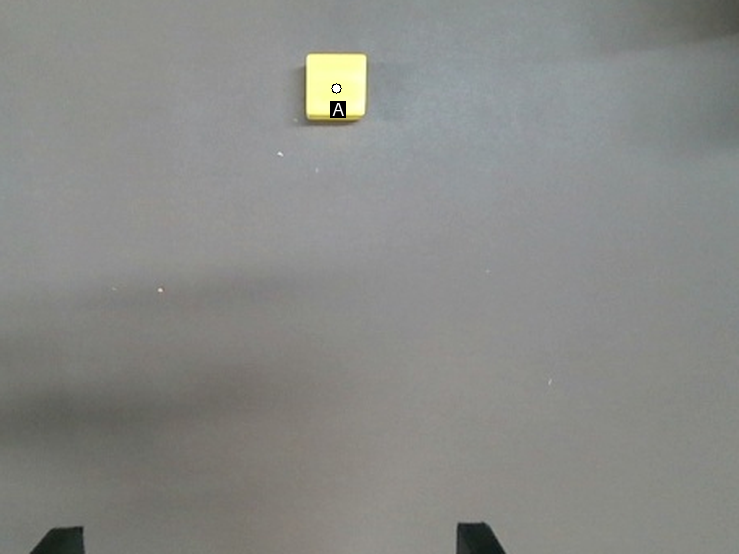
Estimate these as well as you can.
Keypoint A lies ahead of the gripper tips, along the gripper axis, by 38.7 cm.
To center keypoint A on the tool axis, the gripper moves 3.3 cm to the right and 19.9 cm up.
